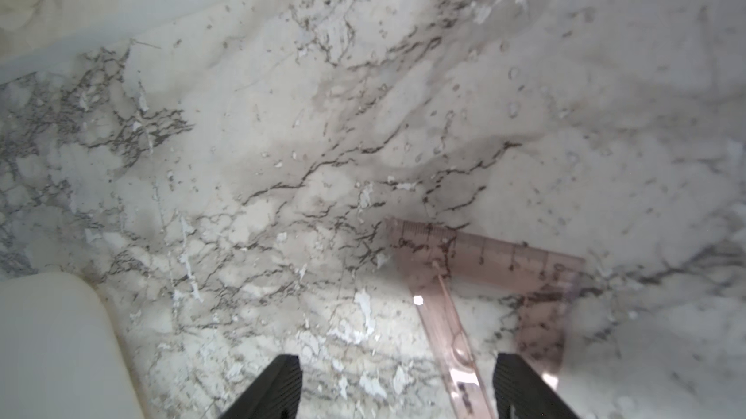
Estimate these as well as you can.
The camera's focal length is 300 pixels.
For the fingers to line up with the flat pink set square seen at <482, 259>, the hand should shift 32 mm to the right.
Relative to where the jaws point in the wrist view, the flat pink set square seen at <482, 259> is 25 mm up.
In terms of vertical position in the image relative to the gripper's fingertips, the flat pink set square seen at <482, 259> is further up.
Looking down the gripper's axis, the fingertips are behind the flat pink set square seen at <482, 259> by 25 mm.
